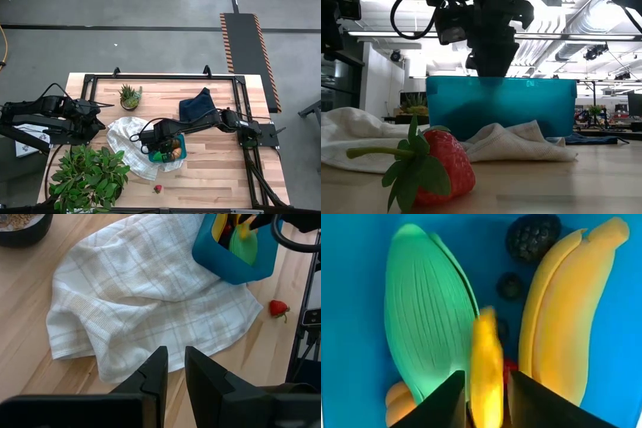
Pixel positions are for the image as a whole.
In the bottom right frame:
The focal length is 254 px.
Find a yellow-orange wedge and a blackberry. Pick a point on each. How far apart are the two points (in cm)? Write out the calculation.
Yellow-orange wedge: pixel (486, 364), depth ≈ 10.3 cm
Blackberry: pixel (532, 236), depth ≈ 12.2 cm
Gap across the image ≈ 6.5 cm
Depth gap = 12.2 - 10.3 = 1.9 cm
Total distance = √(gap across the image² + depth gap²) = √(6.5² + 1.9²) = 6.8 cm
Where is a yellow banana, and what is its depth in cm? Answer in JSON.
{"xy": [562, 313], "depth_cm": 11.9}
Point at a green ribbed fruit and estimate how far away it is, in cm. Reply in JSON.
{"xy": [423, 313], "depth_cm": 11.4}
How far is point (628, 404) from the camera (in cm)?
17.0
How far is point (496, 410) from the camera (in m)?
0.103
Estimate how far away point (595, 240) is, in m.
0.106
